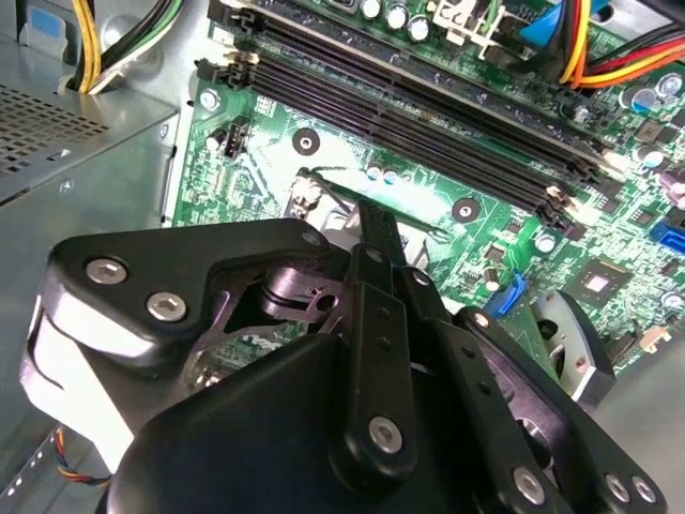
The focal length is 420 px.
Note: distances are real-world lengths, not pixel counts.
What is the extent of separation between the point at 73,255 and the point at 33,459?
0.17m

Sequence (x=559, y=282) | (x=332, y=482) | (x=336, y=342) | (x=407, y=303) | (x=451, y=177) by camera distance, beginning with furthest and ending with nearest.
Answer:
1. (x=559, y=282)
2. (x=451, y=177)
3. (x=407, y=303)
4. (x=336, y=342)
5. (x=332, y=482)

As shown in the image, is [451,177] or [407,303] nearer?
[407,303]

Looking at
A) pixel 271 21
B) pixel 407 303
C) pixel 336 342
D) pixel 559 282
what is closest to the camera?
pixel 336 342

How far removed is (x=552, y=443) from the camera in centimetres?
9.6

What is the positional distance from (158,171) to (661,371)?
26.5 cm

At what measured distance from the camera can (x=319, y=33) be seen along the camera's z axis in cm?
13.0

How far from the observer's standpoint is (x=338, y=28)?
0.464ft

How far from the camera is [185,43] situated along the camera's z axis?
17.3 centimetres

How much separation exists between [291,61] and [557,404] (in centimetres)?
14.3

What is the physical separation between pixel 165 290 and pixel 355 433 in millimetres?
41

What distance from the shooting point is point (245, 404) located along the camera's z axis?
6.5 cm

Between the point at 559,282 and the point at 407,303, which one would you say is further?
the point at 559,282

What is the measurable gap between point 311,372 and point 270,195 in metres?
0.13

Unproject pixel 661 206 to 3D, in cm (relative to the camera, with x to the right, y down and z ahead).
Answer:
(13.1, -2.0, 17.2)

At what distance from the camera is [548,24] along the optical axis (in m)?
0.12

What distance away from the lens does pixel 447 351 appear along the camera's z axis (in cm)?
9.4

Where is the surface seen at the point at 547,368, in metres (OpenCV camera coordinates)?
(0.074, 0.041, 0.150)

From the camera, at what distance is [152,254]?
8.2cm

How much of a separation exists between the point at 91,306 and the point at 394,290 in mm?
79

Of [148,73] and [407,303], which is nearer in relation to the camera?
[407,303]

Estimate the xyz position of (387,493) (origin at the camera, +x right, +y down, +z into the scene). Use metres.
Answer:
(0.007, 0.035, 0.062)

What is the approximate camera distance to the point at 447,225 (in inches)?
7.52
